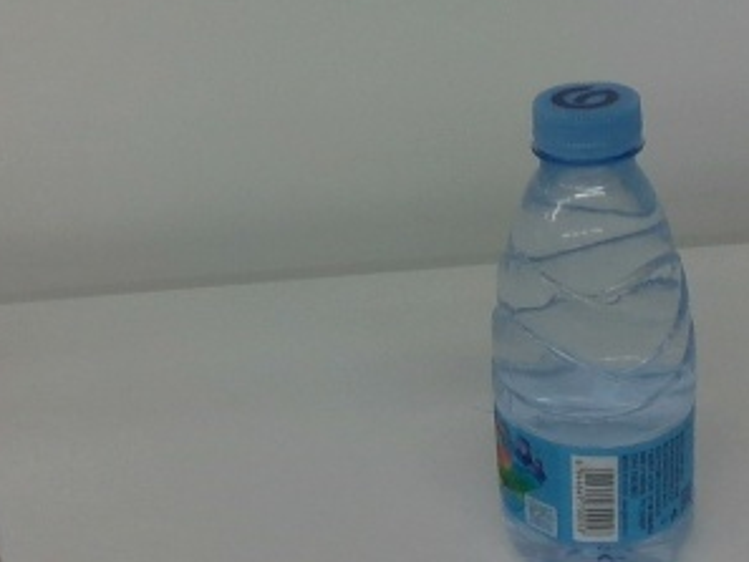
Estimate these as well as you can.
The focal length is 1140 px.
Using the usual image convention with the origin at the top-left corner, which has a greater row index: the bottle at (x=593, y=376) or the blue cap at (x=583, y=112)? the bottle
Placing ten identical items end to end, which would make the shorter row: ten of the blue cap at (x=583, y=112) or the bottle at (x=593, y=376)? the blue cap
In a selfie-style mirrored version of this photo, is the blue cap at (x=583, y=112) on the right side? no
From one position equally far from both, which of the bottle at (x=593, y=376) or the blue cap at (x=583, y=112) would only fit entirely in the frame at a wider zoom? the bottle
